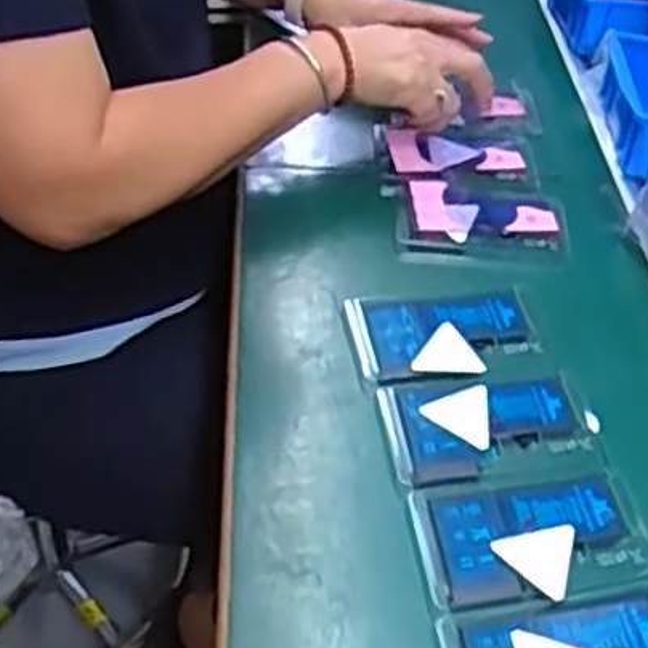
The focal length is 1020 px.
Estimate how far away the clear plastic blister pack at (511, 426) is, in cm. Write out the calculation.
Edge pixels: (388, 448), (582, 425)
Physical span ~ 11.5 cm
Span in the image = sqrt((582 - 388)**2 + (448 - 425)**2) = 195 px
Distance = focal length * physical span / span in the image = 1020 * 11.5 / 195 = 60.2 cm
